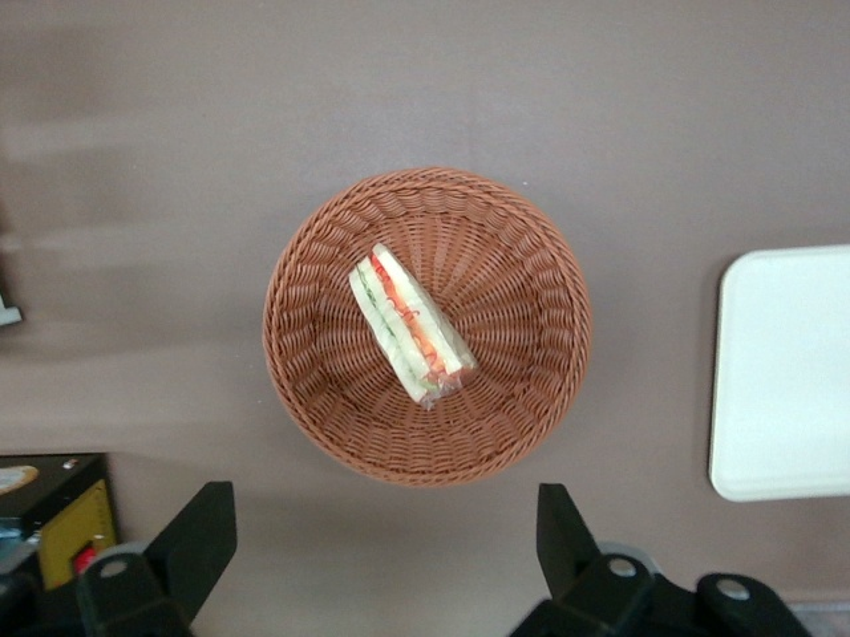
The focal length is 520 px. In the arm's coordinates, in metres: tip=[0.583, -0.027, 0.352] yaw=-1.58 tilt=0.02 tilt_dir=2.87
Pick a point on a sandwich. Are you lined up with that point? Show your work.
Sandwich: at (409, 327)
Spot straight below the gripper: (413, 330)
Error right in the picture ≈ -0.004 m
Error up in the picture ≈ 0.002 m
Picture right, in the arm's axes = (cos(yaw), sin(yaw)) = (cos(-1.58), sin(-1.58)) = (-0.009, -1.000)
Picture up, in the arm's axes = (-sin(yaw), cos(yaw)) = (1.000, -0.009)
Move = error right × picture right + error up × picture up = -0.004 × (-0.009, -1.000) + 0.002 × (1.000, -0.009) = (0.002, 0.004) m
New position = tip + move = (0.583, -0.027) + (0.002, 0.004) = (0.585, -0.023) m
Length of the move = √(0.002² + 0.004²) = 0.004 m
Lined up (within 0.02 m)? 0.004 < 0.02, so yes
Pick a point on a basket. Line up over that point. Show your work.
Basket: at (558, 285)
Spot straight below the gripper: (413, 330)
Error right in the picture ≈ 0.129 m
Error up in the picture ≈ 0.029 m
Picture right, in the arm's axes = (cos(yaw), sin(yaw)) = (cos(-1.58), sin(-1.58)) = (-0.009, -1.000)
Picture up, in the arm's axes = (-sin(yaw), cos(yaw)) = (1.000, -0.009)
Move = error right × picture right + error up × picture up = 0.129 × (-0.009, -1.000) + 0.029 × (1.000, -0.009) = (0.028, -0.129) m
New position = tip + move = (0.583, -0.027) + (0.028, -0.129) = (0.611, -0.156) m
Length of the move = √(0.028² + (-0.129)²) = 0.132 m
Lined up already (within 0.02 m)? 0.132 ≥ 0.02, so no
